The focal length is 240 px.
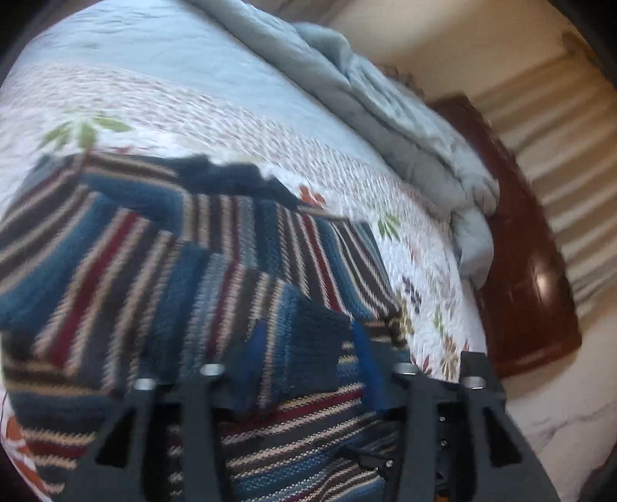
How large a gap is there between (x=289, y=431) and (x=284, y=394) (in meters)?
0.041

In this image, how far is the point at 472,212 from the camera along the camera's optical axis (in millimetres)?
781

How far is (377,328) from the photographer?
33.1 centimetres

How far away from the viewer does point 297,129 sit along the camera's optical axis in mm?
466

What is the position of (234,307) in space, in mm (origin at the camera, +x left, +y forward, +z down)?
(63, 192, 38)

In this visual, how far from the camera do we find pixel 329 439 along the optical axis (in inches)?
8.28

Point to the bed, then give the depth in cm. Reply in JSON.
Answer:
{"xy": [270, 128], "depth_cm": 40.4}

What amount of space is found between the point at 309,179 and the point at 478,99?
166.4 cm

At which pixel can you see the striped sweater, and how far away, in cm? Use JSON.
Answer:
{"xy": [116, 263], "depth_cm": 13.9}

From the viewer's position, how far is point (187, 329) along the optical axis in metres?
0.159

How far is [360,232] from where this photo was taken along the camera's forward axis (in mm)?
383

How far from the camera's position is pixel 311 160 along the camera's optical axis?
1.446 ft

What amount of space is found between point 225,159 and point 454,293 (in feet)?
2.447

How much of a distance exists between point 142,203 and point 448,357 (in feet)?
2.166

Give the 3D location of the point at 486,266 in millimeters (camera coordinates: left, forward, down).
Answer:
(-779, 823, 16)

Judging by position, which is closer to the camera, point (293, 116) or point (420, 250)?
point (293, 116)

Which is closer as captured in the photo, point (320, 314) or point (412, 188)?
point (320, 314)

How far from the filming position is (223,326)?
7.06 inches

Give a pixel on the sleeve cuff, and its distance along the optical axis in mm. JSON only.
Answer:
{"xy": [309, 348], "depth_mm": 232}

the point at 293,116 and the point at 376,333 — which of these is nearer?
the point at 376,333
